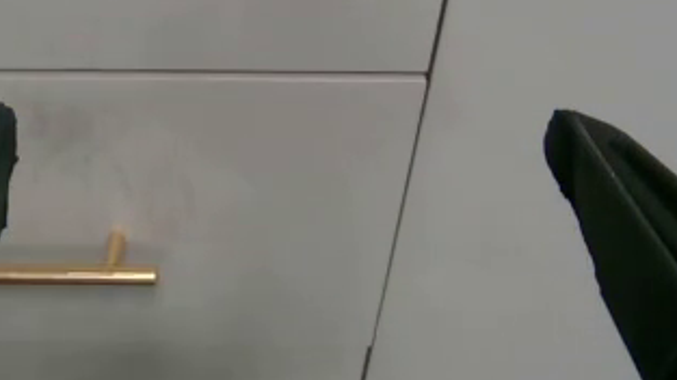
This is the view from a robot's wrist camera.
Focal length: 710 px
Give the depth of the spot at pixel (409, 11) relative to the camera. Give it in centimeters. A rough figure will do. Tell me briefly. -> Relative to the camera, the spot at pixel (409, 11) sits at a depth of 30 centimeters.
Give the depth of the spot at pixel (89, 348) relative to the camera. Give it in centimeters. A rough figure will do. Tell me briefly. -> Relative to the camera, the spot at pixel (89, 348) sits at a depth of 48 centimeters.
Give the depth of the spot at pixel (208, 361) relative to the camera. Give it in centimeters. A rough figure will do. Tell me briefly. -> Relative to the camera, the spot at pixel (208, 361) sits at a depth of 51 centimeters.
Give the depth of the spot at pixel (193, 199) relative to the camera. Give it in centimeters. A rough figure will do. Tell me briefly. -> Relative to the camera, the spot at pixel (193, 199) sits at a depth of 37 centimeters.
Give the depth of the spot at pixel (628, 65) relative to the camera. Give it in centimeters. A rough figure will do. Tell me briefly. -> Relative to the camera, the spot at pixel (628, 65) sits at a depth of 34 centimeters.
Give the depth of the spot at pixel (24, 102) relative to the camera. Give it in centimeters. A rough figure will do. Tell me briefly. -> Relative to the camera, the spot at pixel (24, 102) sits at a depth of 31 centimeters.
